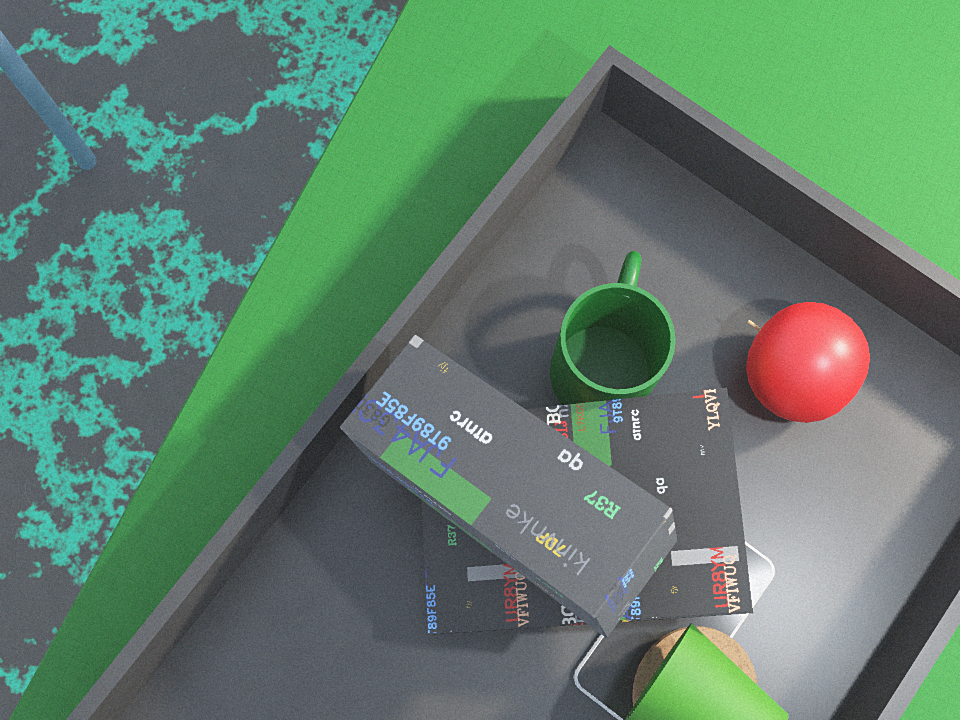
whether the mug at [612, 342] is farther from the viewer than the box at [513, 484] Yes.
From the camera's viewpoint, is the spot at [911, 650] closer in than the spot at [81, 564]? Yes.
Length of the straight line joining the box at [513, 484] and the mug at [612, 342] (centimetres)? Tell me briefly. That's roughly 20.0 cm.
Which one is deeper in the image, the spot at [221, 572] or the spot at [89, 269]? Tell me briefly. The spot at [89, 269].
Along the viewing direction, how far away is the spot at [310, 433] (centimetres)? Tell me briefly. 72.9 cm.
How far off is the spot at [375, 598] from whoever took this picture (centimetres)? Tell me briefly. I'd say 77.5 cm.
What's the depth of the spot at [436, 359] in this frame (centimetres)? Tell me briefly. About 69.1 cm from the camera.
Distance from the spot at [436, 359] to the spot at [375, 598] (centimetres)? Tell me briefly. About 18.7 cm, straight-line.
